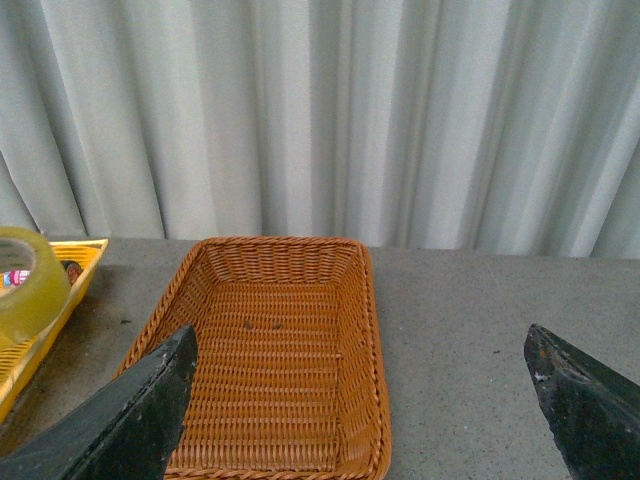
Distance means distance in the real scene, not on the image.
direct distance pixel (x=219, y=274)–pixel (x=220, y=77):
0.278 metres
camera depth of pixel (x=240, y=104):
0.583 metres
depth of pixel (x=597, y=30):
0.508 metres
